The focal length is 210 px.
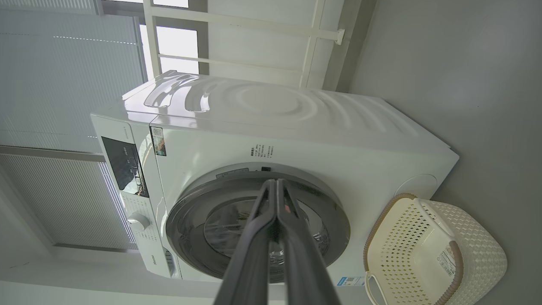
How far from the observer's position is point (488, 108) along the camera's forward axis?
425 mm

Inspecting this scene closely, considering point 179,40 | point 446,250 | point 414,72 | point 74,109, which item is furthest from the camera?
point 74,109

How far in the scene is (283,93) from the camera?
2.245 ft

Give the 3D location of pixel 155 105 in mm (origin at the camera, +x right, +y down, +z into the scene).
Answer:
(-273, -110, 482)

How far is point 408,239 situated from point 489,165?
268mm

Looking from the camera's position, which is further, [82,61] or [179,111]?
[82,61]

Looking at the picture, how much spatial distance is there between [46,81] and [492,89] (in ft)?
6.627

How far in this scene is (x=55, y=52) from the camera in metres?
1.095

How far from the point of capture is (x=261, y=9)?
1029 millimetres

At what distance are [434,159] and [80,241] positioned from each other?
2919 millimetres

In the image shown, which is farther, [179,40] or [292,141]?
[179,40]

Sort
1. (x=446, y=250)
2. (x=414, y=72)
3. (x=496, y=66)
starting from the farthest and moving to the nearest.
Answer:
(x=414, y=72) > (x=446, y=250) > (x=496, y=66)

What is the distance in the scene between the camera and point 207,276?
687mm

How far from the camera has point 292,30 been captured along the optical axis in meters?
1.048

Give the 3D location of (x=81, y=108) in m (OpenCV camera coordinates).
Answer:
(-1.231, -0.288, 1.290)

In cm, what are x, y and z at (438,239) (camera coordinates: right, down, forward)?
(42.3, 21.9, 51.9)

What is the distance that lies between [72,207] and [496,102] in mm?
2695

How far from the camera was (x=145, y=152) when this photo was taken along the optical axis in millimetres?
447

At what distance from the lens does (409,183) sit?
0.493m

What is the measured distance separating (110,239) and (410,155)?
261.4 cm

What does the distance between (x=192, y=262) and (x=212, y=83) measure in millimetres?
552

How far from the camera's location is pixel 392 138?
0.483 m

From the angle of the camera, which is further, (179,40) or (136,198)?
(179,40)
